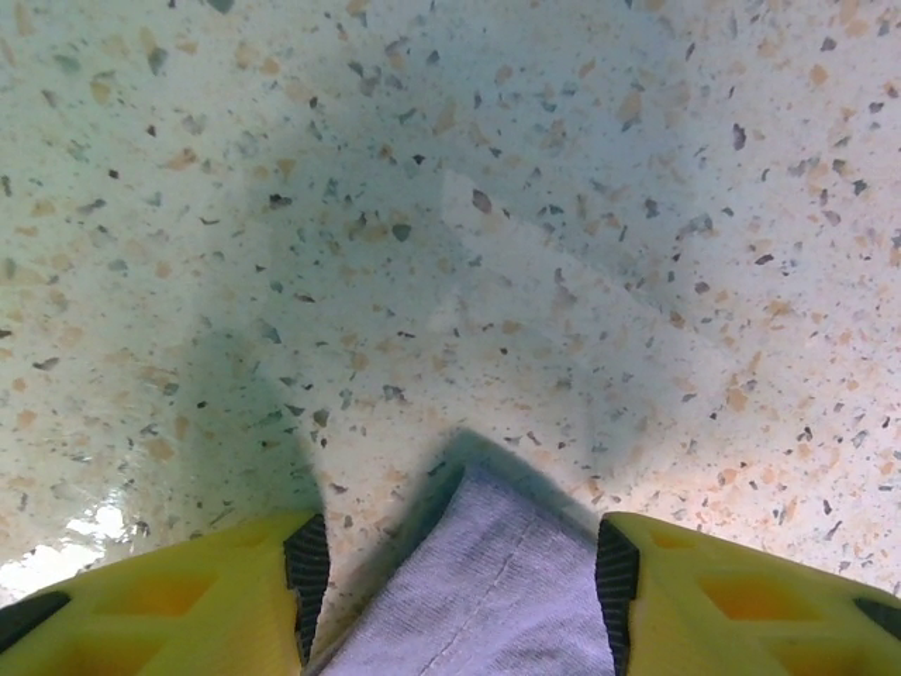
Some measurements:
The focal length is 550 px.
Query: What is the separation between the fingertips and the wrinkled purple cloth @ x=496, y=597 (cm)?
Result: 1.8 centimetres
